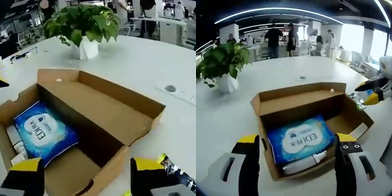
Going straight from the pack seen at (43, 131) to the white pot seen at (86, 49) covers 49 centimeters.
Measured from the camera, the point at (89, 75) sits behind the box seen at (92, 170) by 19 centimeters.
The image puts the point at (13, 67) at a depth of 83 centimeters.
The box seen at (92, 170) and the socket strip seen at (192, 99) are 35 centimeters apart.
